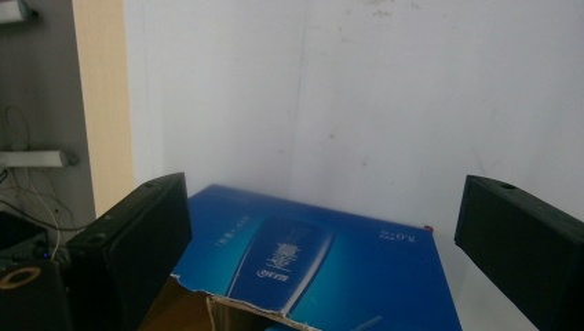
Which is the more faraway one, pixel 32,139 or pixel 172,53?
Pixel 32,139.

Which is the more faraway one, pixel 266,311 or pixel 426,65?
Pixel 426,65.

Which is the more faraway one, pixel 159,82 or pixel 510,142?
Pixel 159,82.

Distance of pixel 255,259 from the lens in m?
0.233 m.

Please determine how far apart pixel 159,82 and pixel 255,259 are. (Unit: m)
0.224 m.

